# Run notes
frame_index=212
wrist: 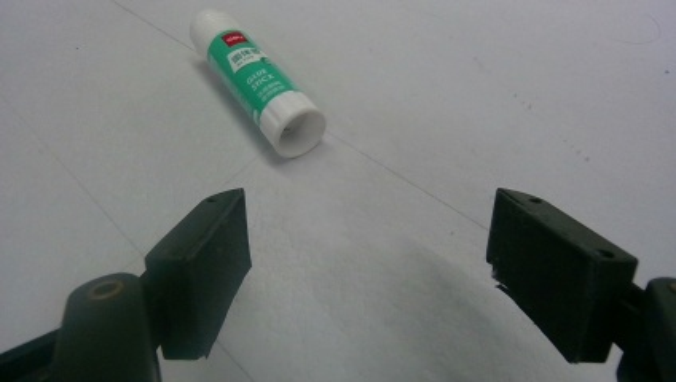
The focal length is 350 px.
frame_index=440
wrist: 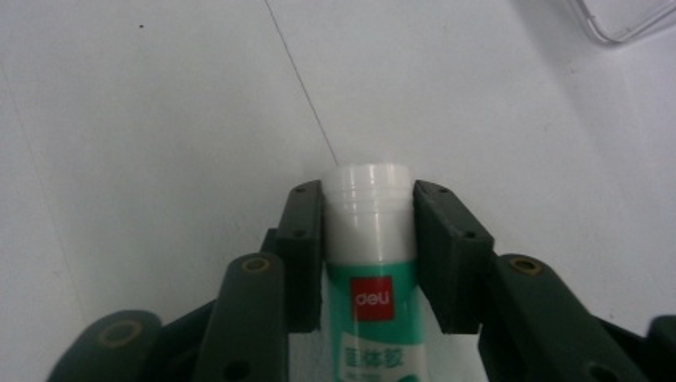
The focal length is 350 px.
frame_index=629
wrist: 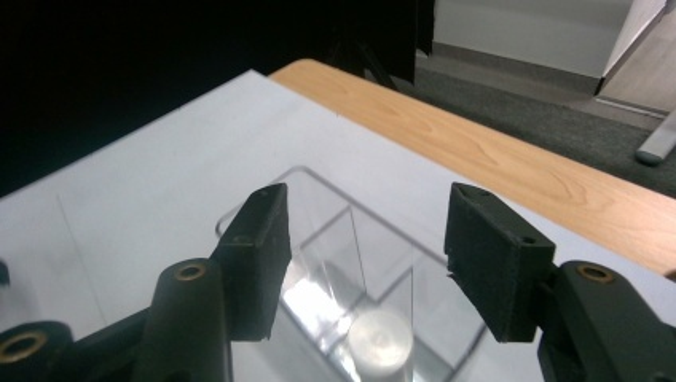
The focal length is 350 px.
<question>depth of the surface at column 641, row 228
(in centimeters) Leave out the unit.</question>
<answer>27</answer>
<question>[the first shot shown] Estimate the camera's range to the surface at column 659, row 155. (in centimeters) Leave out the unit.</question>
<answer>15</answer>
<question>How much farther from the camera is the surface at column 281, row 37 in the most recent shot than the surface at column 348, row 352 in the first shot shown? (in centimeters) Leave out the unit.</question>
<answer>101</answer>
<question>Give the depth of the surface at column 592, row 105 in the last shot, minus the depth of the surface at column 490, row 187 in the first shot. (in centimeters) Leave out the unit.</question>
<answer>122</answer>
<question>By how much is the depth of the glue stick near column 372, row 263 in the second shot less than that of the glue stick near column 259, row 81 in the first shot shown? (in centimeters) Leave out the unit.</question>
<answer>7</answer>
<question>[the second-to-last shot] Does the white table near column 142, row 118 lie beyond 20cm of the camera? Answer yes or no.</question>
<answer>no</answer>
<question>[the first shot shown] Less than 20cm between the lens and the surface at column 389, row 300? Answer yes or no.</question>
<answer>yes</answer>
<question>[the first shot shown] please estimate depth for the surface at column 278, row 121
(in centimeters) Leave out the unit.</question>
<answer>14</answer>
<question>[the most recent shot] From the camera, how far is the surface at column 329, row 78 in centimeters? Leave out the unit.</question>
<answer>52</answer>
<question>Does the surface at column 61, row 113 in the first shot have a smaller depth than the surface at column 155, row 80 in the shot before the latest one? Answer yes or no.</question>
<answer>no</answer>
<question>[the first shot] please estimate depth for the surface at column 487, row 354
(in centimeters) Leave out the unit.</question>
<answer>11</answer>
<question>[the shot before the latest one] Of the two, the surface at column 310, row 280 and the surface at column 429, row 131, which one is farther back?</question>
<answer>surface at column 429, row 131</answer>
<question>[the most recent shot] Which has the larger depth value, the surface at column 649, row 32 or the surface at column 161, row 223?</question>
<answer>surface at column 649, row 32</answer>
